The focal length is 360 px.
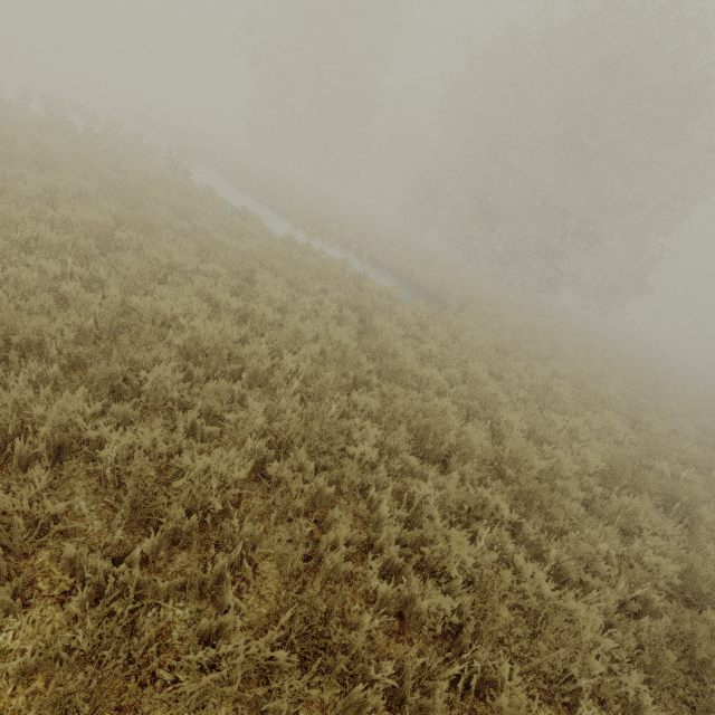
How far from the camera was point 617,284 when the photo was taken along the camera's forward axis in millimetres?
27562

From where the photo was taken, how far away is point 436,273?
61.9 feet

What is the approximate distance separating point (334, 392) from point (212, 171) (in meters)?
22.7

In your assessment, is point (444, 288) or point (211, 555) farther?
point (444, 288)

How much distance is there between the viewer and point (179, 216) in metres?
9.61

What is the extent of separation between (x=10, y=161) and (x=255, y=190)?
46.1ft

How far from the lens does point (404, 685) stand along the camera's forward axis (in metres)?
2.62

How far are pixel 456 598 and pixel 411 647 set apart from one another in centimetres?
54

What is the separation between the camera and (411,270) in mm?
18172

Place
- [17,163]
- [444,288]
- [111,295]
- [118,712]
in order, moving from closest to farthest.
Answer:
[118,712] < [111,295] < [17,163] < [444,288]

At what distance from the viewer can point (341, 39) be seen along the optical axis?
28078 mm

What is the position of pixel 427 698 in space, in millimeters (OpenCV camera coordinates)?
(509, 2489, 2607)

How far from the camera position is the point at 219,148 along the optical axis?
32.7m

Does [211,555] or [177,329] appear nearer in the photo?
[211,555]

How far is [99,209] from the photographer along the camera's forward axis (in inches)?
304

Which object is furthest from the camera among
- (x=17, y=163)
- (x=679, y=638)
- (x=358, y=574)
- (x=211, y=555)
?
(x=17, y=163)

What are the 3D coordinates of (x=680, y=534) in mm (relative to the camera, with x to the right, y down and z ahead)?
(5382, 2947, 5949)

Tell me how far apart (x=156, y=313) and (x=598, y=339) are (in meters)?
23.1

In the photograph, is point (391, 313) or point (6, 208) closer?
point (6, 208)

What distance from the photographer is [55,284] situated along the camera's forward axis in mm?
5090

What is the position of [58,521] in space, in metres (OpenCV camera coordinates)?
(-2.31, 1.27, 2.77)
